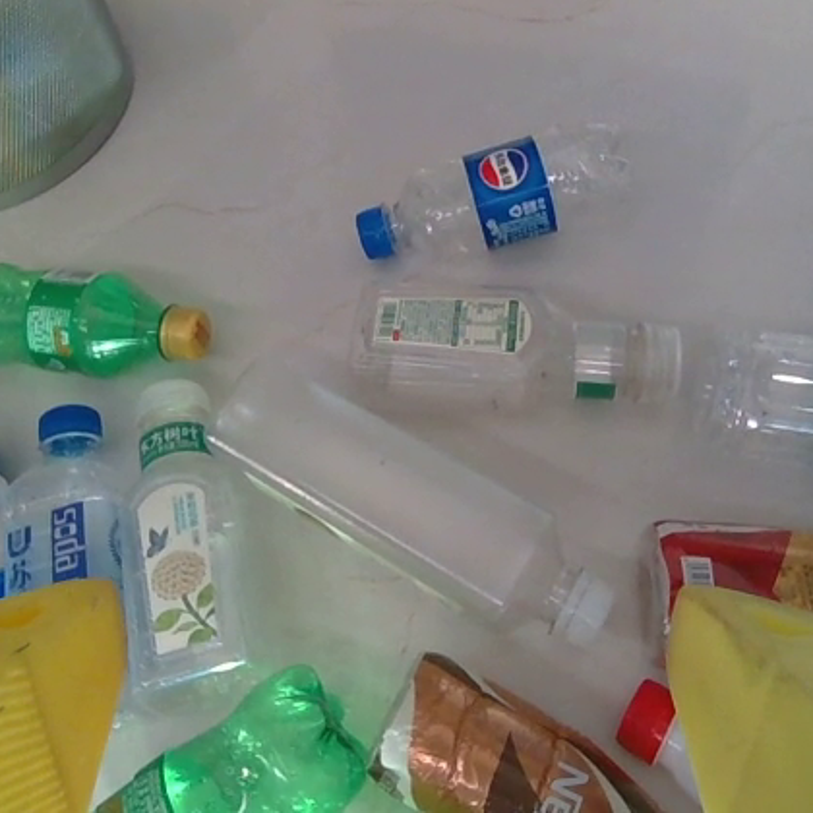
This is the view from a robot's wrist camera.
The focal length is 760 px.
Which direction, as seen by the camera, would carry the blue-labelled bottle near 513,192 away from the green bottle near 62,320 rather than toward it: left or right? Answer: right
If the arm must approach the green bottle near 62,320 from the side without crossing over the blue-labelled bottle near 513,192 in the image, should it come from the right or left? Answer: left
